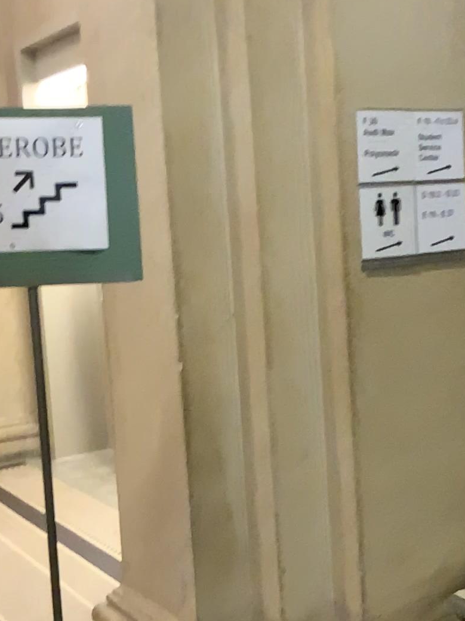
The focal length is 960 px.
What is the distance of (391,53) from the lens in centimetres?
274

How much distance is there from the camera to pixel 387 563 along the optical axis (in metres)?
2.83

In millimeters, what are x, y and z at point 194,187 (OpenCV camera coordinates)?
(-108, -358, 2806)

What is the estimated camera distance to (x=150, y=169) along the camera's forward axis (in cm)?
290

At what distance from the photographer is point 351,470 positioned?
281 centimetres

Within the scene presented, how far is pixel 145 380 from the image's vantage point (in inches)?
114

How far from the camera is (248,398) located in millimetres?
2856

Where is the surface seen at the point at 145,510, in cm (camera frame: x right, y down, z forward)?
(-27, 62, 301)

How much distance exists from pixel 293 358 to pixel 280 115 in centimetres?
70

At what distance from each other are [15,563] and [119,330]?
175 cm

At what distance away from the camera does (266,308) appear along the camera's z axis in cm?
281

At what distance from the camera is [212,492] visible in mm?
2935

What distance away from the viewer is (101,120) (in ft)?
7.22

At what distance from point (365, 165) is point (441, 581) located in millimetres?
1318

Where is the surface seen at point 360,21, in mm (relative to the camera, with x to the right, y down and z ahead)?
(363, -815, 2695)
